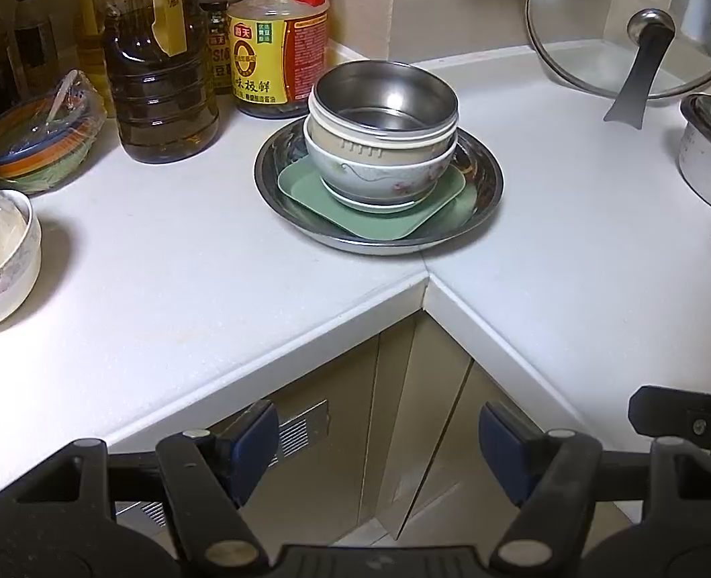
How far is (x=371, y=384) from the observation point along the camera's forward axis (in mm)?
491

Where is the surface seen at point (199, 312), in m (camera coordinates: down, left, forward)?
(0.017, 0.111, 0.342)

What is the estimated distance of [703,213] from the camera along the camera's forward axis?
46.1cm

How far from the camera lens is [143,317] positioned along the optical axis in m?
0.336

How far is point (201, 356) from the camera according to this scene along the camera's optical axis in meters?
0.317

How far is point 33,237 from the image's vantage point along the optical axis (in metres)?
0.319

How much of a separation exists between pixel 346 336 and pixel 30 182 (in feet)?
1.133

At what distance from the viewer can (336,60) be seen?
544mm

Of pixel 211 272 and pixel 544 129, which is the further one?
pixel 544 129

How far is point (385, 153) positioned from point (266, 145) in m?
0.139

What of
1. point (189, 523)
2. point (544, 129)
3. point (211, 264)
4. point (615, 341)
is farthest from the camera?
point (544, 129)

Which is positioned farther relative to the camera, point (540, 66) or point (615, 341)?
point (540, 66)

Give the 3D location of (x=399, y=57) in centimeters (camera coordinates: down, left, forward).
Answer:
(-25.0, -4.5, 49.8)

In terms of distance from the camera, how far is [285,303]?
13.81 inches

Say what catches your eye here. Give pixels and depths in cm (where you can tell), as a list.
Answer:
- glass lid (640, 3)
- square green plate (378, 213): 40.7 cm
- steel bowl (384, 94): 39.4 cm
- floral ceramic bowl (378, 172): 34.7 cm
- white L-shaped kitchen countertop (560, 238): 41.0 cm
- round steel dish (478, 178): 41.8 cm

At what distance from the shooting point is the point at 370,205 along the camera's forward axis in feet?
1.275

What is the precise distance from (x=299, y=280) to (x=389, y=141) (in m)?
0.119

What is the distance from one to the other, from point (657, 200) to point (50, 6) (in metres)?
0.758
